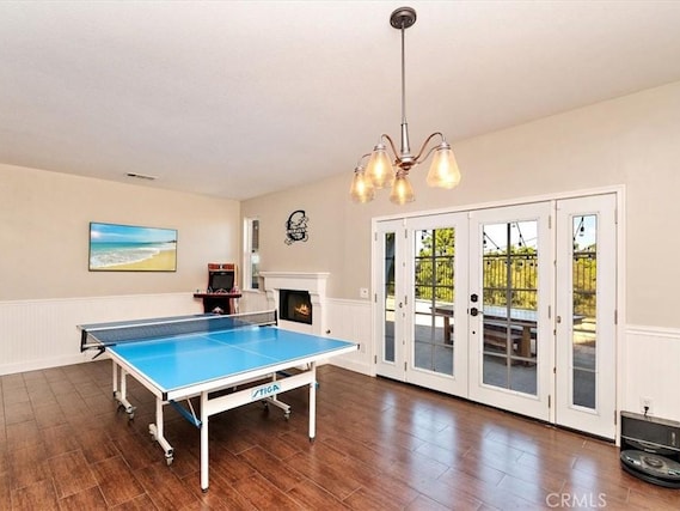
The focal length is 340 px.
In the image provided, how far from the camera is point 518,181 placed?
339 centimetres

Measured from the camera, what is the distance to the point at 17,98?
2608 millimetres

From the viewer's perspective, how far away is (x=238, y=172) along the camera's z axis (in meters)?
4.80

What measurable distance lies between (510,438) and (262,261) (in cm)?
467

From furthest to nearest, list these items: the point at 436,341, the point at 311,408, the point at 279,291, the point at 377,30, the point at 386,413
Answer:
1. the point at 279,291
2. the point at 436,341
3. the point at 386,413
4. the point at 311,408
5. the point at 377,30

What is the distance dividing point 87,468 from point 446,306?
3468 mm

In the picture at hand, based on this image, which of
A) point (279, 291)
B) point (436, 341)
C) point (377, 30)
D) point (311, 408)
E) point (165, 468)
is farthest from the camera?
point (279, 291)

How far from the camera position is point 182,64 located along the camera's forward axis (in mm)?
2231

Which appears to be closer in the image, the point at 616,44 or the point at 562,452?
the point at 616,44

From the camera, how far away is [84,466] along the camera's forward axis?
7.64 feet

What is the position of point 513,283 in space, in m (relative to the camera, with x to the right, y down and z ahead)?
(1.69, 0.27, 3.46)

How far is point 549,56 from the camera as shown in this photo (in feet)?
7.42

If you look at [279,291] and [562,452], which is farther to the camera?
[279,291]

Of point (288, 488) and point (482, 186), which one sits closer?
point (288, 488)

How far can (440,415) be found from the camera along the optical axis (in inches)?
131

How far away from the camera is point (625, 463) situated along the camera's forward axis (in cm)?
249

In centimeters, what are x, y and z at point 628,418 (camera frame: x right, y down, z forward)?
(215, 122, 269)

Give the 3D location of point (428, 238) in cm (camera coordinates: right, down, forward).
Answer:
(103, -20, 409)

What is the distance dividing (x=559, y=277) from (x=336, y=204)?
9.49 feet

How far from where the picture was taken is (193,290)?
6148 mm

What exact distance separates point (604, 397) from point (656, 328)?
0.69 meters

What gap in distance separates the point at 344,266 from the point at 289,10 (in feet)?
11.3

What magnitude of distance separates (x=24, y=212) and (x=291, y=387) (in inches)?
180
